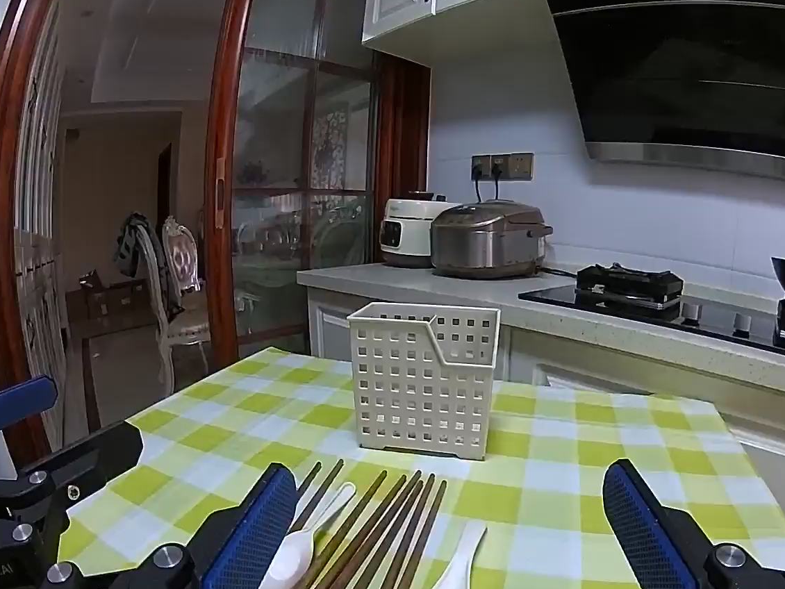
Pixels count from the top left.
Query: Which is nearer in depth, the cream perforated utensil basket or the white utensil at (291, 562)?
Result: The white utensil
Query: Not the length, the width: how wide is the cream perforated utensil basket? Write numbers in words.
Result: Fourteen centimetres
